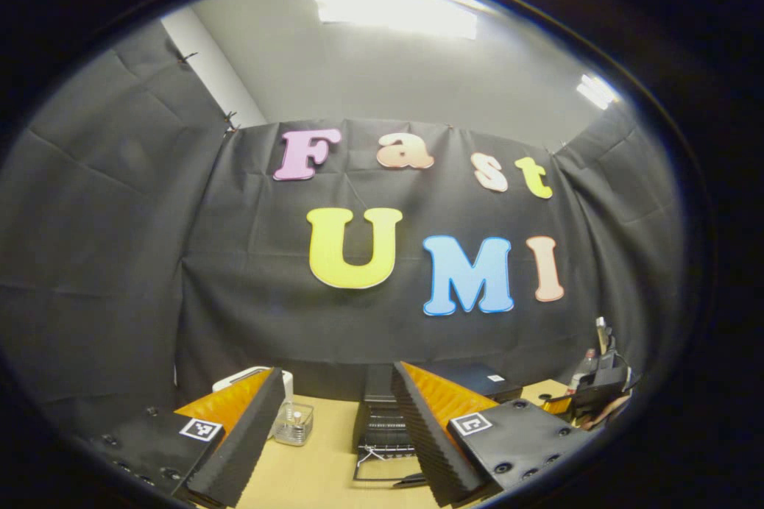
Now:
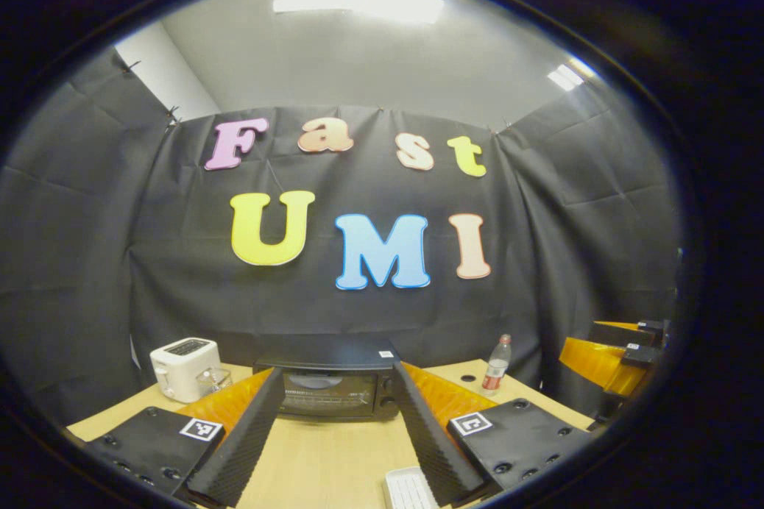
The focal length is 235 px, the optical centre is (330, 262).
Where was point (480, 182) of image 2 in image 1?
[548, 203]
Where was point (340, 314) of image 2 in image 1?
[426, 341]
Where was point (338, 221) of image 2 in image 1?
[426, 242]
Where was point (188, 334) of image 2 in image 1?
[252, 362]
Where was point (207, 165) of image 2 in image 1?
[277, 174]
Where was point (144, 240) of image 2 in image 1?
[200, 251]
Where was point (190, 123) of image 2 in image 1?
[251, 130]
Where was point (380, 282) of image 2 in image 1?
[467, 307]
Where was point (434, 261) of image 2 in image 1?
[516, 285]
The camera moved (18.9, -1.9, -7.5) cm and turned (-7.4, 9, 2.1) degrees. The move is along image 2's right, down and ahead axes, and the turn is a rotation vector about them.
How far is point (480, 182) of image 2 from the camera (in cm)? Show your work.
Same point in image 1: (548, 203)
Lens distortion: too large to triangulate
Estimated depth ≈ 95.2 cm
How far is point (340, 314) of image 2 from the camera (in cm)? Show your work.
Same point in image 1: (426, 341)
Lens distortion: too large to triangulate
Estimated depth ≈ 85.8 cm
